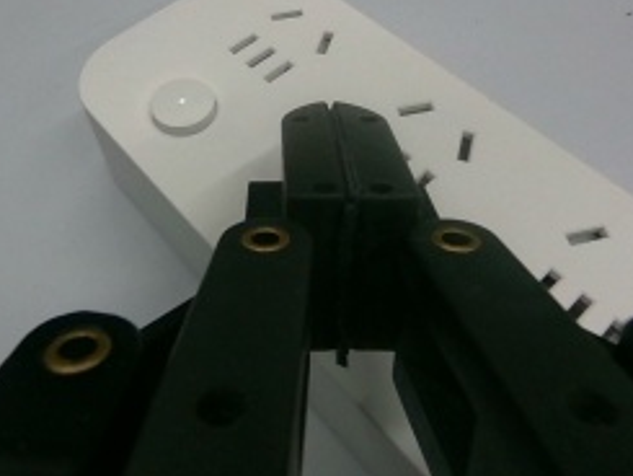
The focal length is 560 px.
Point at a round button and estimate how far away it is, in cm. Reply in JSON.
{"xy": [182, 107], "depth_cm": 12.2}
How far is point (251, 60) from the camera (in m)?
0.13
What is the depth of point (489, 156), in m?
0.11
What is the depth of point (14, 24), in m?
0.19
